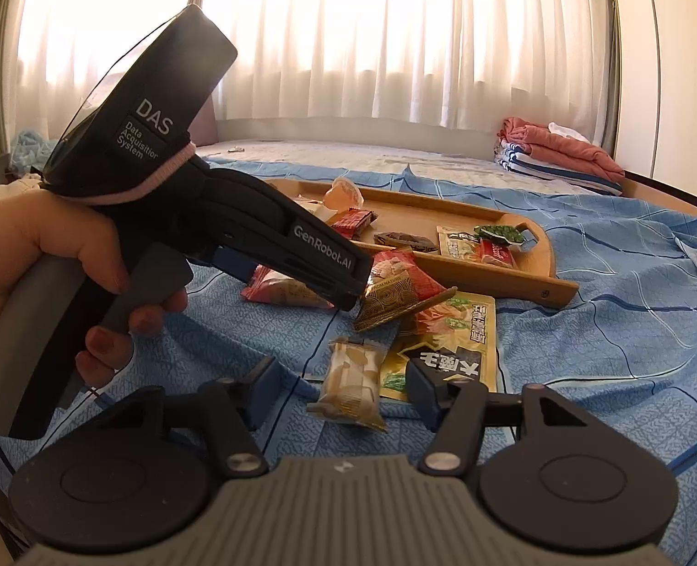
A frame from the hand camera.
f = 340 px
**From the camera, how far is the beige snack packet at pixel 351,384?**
Seen from the camera, the beige snack packet at pixel 351,384 lies at a depth of 12.2 cm.

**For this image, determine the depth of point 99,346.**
The range from the camera to point 99,346 is 10.6 cm.

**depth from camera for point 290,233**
The image puts point 290,233 at a depth of 13.1 cm.

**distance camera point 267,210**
In this image, the depth of point 267,210 is roughly 12.4 cm.

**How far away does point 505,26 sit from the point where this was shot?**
Seen from the camera, point 505,26 lies at a depth of 122.5 cm.

